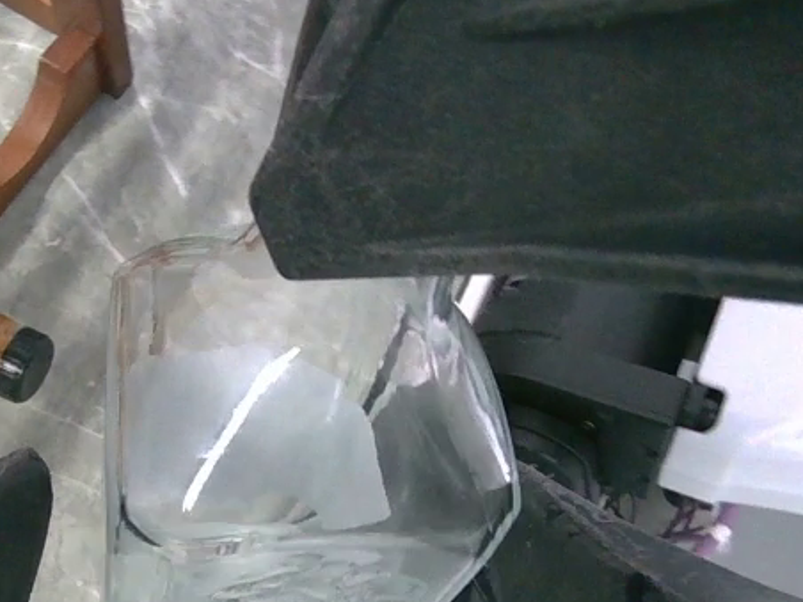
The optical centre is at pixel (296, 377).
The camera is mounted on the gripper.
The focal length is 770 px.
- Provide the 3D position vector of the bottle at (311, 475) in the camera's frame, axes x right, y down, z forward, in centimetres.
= (0.2, 1.3, 10.7)
